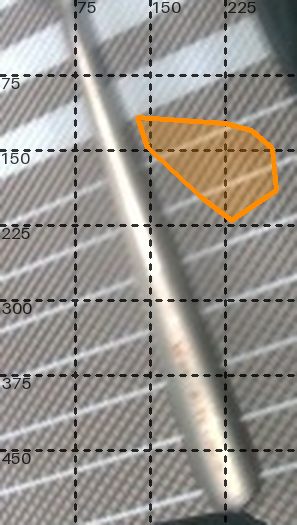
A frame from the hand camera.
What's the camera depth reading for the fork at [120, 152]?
Roughly 16.1 cm
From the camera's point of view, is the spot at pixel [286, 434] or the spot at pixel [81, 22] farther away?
The spot at pixel [81, 22]
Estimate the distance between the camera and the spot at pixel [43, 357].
Roughly 16.4 cm
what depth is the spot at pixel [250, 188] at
Roughly 14.9 cm
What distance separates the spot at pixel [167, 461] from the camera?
Roughly 15.2 cm
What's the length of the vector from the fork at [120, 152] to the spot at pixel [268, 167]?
Roughly 3.8 cm
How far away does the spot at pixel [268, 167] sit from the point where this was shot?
Roughly 14.8 cm
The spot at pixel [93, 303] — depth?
Roughly 16.1 cm
